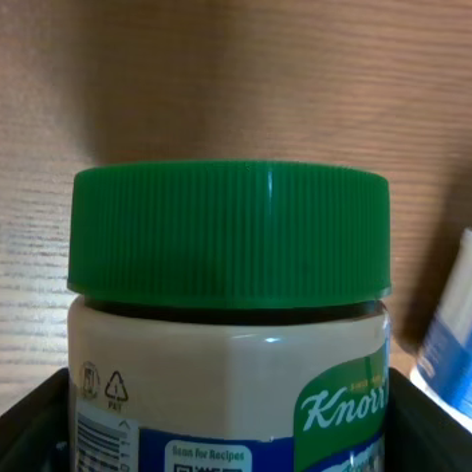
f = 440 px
Estimate the sideways and vertical offset of the jar at (x=231, y=250) from the gripper's line of sight.
a) 0.002m to the right, 0.043m up b) 0.002m to the right, 0.043m down

a

